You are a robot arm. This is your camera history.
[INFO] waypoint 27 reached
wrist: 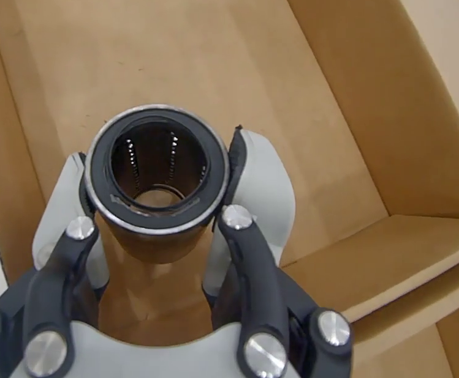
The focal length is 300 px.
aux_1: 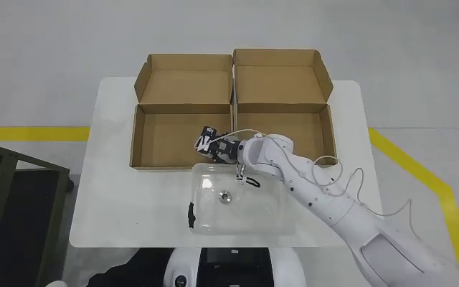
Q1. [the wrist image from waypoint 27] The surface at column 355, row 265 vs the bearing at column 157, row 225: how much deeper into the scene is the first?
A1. 6.7 centimetres

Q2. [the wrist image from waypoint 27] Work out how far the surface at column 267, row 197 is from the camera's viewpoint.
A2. 10.4 centimetres

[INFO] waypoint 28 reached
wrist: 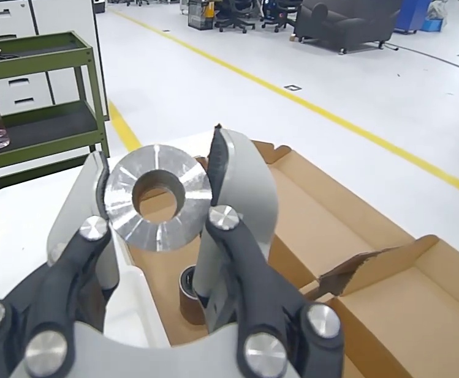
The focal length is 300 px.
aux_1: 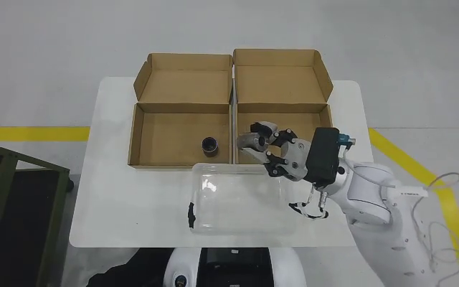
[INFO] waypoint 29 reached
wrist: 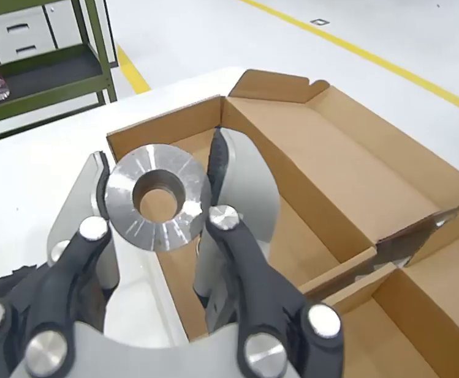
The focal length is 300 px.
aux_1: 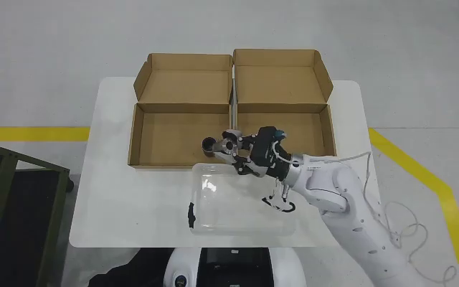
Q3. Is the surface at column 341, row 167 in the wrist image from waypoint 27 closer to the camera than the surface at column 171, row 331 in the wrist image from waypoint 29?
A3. Yes

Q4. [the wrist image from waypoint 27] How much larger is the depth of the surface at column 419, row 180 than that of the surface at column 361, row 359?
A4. 5.2 centimetres

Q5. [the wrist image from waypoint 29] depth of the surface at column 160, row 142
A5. 48.9 centimetres

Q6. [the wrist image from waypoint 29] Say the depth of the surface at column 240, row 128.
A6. 48.2 centimetres

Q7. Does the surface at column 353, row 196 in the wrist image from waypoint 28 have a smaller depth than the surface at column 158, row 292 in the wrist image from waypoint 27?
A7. No

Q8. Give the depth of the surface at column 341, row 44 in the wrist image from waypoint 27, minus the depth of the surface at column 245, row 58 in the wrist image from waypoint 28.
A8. -290.3 centimetres

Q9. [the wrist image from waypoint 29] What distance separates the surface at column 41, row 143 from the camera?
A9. 50.0 centimetres

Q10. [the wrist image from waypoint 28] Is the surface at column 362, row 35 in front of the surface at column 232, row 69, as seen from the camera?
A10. No

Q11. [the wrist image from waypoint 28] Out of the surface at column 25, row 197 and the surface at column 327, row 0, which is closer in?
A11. The surface at column 25, row 197

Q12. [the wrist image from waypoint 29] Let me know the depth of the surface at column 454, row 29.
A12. 213.3 centimetres

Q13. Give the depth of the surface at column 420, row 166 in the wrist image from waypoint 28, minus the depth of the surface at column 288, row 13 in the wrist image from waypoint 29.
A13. -54.1 centimetres

